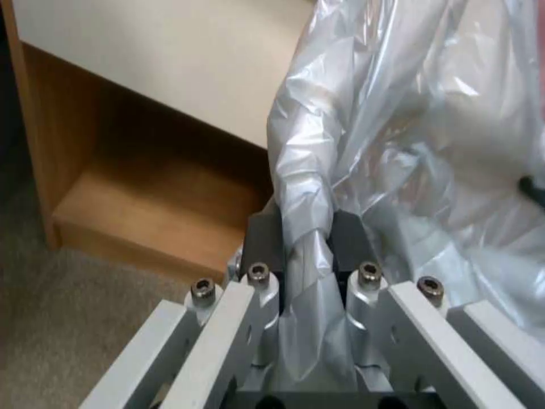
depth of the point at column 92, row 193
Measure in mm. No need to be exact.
Along the camera's viewing axis, the point at column 92, row 193 is 464 millimetres out.
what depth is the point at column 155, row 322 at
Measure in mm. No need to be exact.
Seen from the camera, the point at column 155, row 322 lies at a depth of 78 millimetres.
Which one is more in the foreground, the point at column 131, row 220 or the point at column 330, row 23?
Looking at the point at column 131, row 220 and the point at column 330, row 23, what sits nearer the lens is the point at column 330, row 23.
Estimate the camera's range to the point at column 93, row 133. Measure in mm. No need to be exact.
The distance from the camera to the point at column 93, row 133 is 485 millimetres.
